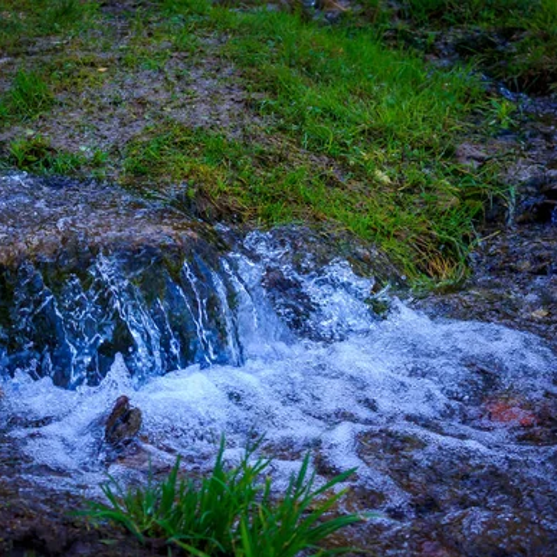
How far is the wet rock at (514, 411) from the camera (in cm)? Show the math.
Edges: (485, 409), (536, 417)
True span: about 22.7 cm
Apparent span = sqrt((536 - 485)^2 + (417 - 409)^2) = 52 px
Focal length: about 790 px
Depth = focal length * true span / apparent span = 790 * 22.7 / 52 = 344.9 cm
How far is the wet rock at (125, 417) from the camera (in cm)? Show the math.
Edges: (122, 395), (122, 443)
True span: about 19.8 cm
Apparent span = 443 - 395 = 48 px
Depth = focal length * true span / apparent span = 790 * 19.8 / 48 = 325.9 cm
